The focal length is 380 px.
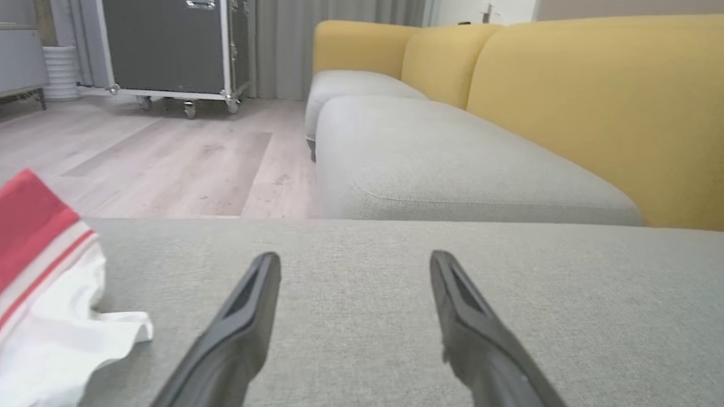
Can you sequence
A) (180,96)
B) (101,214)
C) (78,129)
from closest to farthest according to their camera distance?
(101,214) → (78,129) → (180,96)

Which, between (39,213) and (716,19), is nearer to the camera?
(39,213)

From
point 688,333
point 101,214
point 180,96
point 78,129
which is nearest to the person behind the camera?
point 688,333

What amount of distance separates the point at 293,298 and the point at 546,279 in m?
0.216

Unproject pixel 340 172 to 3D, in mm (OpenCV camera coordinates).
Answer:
(-43, -61, 786)

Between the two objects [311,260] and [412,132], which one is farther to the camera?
[412,132]

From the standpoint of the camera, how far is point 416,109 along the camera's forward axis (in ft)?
4.221

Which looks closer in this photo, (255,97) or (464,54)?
(464,54)

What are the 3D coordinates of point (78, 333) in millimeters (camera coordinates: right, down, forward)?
(-152, 70, 194)

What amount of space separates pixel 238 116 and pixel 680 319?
2.750 meters

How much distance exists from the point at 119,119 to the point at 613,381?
2.765m

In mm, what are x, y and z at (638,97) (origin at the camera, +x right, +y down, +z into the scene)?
(576, -221, 816)

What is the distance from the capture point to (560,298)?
0.306m

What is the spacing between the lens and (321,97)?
1.775m

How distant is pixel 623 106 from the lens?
0.848 metres

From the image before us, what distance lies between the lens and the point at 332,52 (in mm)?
2750

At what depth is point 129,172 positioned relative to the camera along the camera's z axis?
1.556 meters

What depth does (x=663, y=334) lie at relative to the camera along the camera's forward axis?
10.76 inches

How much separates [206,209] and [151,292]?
3.555 ft

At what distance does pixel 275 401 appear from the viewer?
19.3 cm

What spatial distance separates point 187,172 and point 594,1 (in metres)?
1.699

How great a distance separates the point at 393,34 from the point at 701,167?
235.3 centimetres

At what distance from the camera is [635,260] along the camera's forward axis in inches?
15.17
